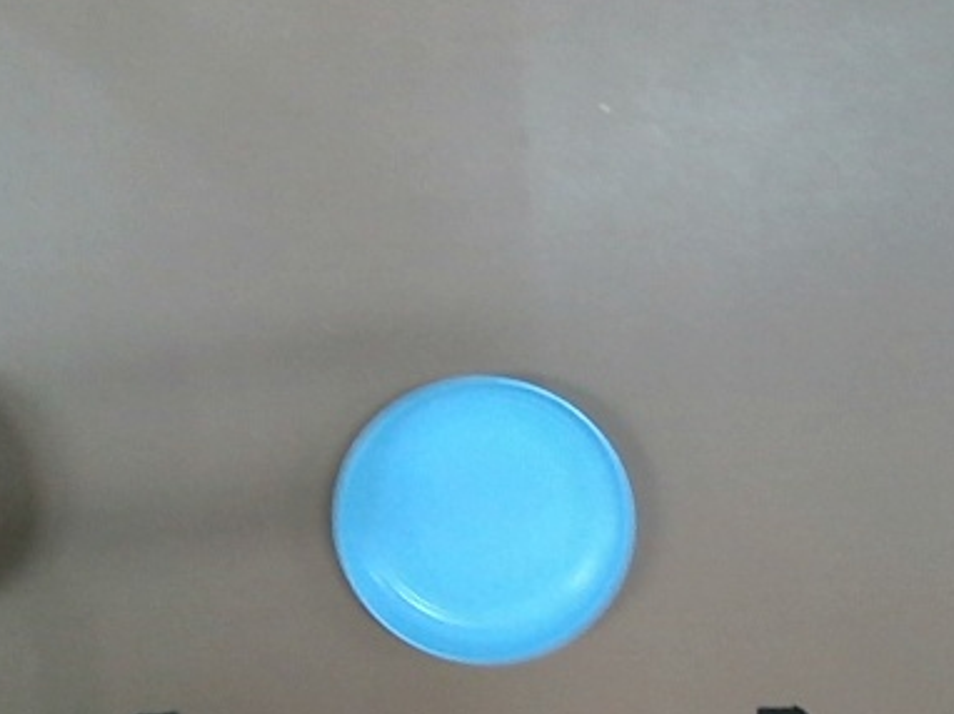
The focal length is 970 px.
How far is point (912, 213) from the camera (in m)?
0.64
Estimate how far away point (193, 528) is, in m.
0.67
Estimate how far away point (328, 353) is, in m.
0.65
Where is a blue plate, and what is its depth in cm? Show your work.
Location: (483, 495)
Edges: (333, 520), (633, 520)
Span in the image = 633 - 333 = 300 px
True span ~ 20.1 cm
Depth = focal length * true span / span in the image = 970 * 20.1 / 300 = 65.0 cm
